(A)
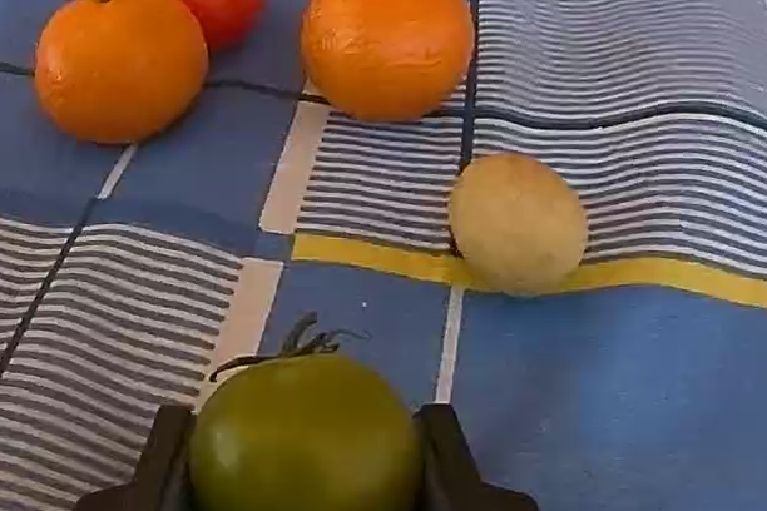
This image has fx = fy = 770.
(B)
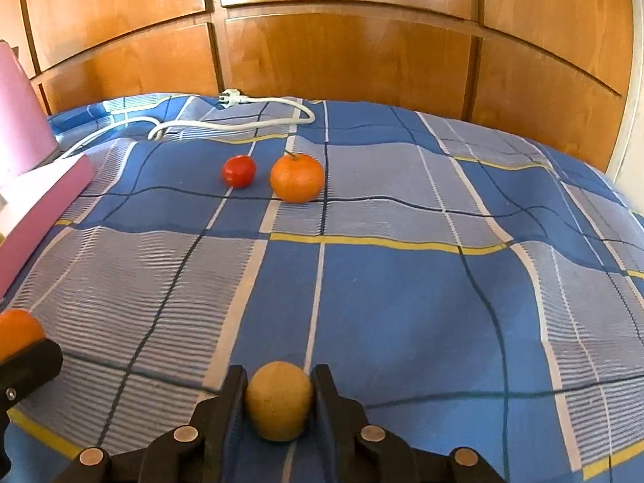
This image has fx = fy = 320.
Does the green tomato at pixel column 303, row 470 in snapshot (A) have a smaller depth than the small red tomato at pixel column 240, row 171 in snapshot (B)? Yep.
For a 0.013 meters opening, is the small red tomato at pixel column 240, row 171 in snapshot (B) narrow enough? Nope.
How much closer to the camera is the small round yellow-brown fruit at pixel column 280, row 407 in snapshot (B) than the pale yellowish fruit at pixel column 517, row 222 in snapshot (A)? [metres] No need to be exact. 0.03
